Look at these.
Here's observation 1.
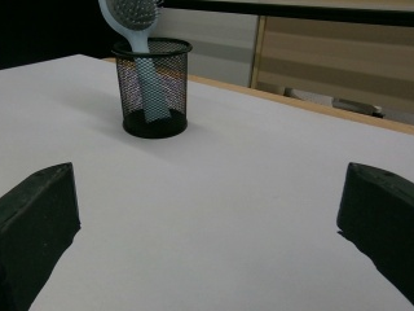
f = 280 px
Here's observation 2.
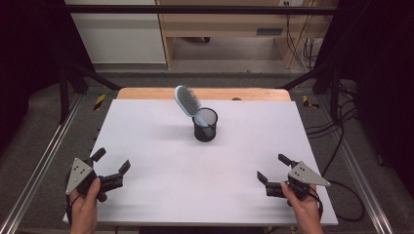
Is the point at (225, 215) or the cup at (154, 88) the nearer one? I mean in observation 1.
The point at (225, 215)
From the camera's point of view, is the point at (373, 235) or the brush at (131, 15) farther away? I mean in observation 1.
The brush at (131, 15)
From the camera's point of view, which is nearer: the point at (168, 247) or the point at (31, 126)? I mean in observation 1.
The point at (168, 247)
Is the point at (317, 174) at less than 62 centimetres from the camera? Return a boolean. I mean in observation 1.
True
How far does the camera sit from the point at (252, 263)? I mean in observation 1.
Around 19.1 centimetres
